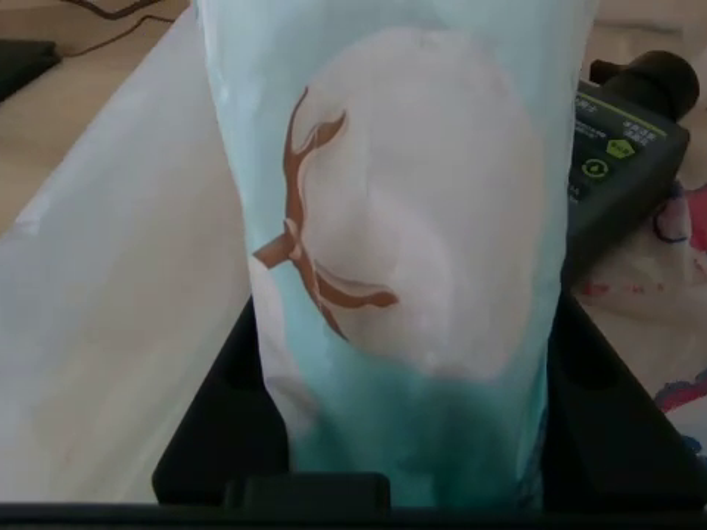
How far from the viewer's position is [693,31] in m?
0.196

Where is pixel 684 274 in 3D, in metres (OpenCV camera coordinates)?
(0.107, 0.003, 0.151)

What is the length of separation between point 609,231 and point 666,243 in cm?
2.4

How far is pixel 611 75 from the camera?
0.626 ft

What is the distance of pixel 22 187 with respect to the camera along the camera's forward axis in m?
0.339

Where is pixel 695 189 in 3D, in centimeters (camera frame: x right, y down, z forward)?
(12.4, -2.8, 16.9)

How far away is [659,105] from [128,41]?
18.56 inches

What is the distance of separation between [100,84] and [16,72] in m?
0.118

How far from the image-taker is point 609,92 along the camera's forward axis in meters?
0.175

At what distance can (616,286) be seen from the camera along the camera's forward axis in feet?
0.506

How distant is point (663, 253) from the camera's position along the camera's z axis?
0.156m

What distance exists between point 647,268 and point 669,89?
73mm

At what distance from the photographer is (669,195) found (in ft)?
0.549

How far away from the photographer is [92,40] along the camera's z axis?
19.65 inches

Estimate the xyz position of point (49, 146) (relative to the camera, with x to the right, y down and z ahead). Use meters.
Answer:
(-0.233, -0.091, 0.371)

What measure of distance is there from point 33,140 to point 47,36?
23.2 centimetres

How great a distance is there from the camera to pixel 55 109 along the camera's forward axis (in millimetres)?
414
